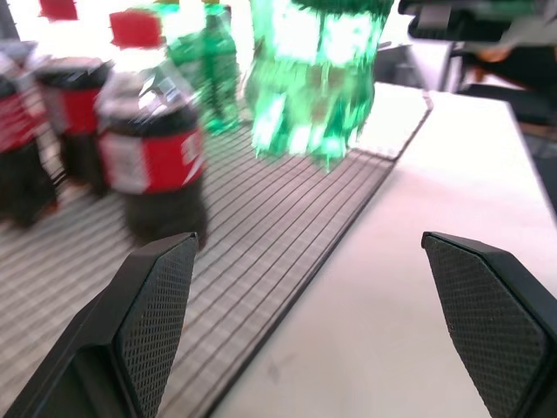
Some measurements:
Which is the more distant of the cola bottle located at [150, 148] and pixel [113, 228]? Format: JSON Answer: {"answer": "pixel [113, 228]"}
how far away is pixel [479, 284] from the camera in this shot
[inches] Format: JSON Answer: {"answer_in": 3.0}
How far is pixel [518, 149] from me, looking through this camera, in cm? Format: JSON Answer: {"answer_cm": 45.4}
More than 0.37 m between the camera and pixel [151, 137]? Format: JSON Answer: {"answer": false}
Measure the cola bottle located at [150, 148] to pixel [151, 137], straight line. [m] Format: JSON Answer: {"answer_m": 0.006}
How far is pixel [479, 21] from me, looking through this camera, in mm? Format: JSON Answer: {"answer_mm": 154}
